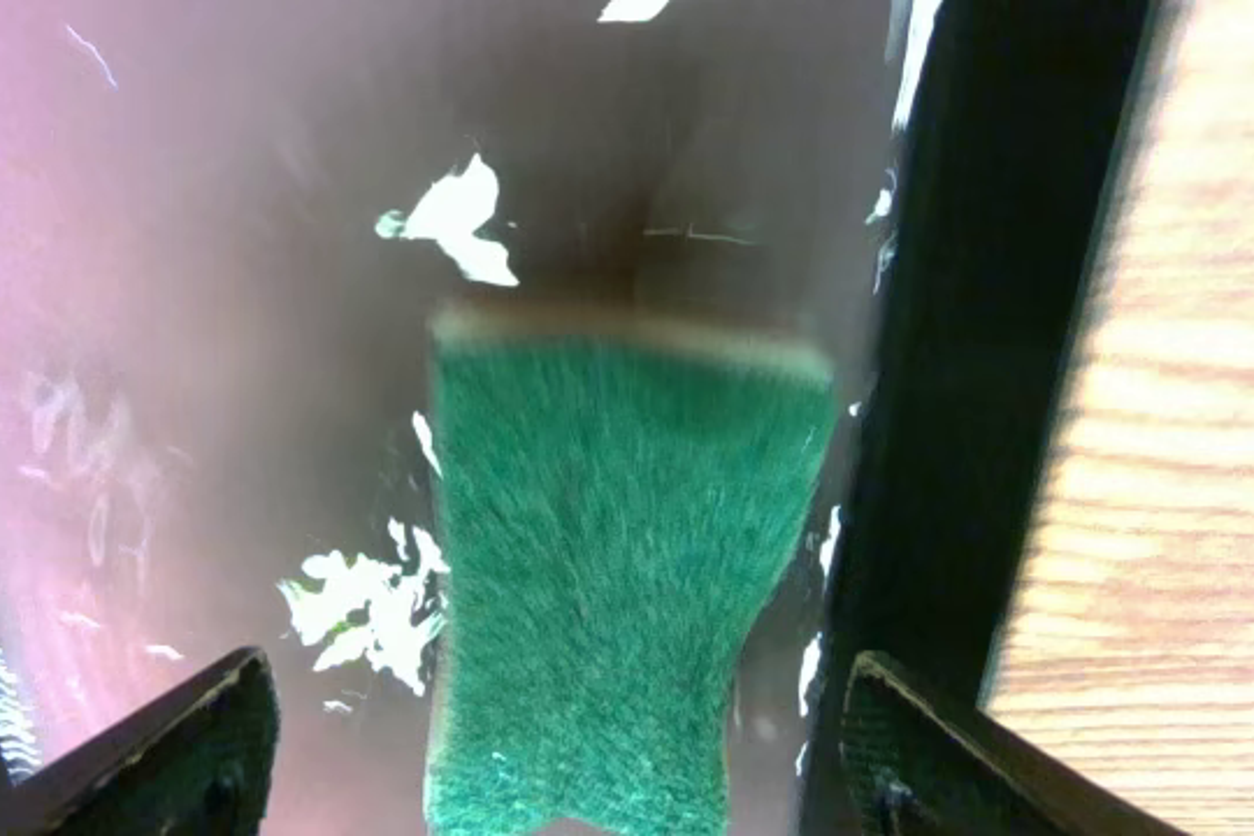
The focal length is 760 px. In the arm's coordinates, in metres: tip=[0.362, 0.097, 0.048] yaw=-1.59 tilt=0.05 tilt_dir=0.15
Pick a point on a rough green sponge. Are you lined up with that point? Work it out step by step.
Rough green sponge: at (635, 428)
Spot straight below the gripper: (557, 613)
Gap right in the picture ≈ 0.010 m
Gap up in the picture ≈ 0.028 m
Picture right, in the arm's axes = (cos(yaw), sin(yaw)) = (cos(-1.59), sin(-1.59)) = (-0.019, -1.000)
Picture up, in the arm's axes = (-sin(yaw), cos(yaw)) = (1.000, -0.019)
Move = gap right · picture right + gap up · picture up = 0.010 · (-0.019, -1.000) + 0.028 · (1.000, -0.019) = (0.028, -0.011) m
Goal = tip + move = (0.362, 0.097) + (0.028, -0.011) = (0.390, 0.086) m
Distance to move = √(0.028² + (-0.011)²) = 0.030 m
Lined up (within 0.02 m)? 0.030 ≥ 0.02, so no
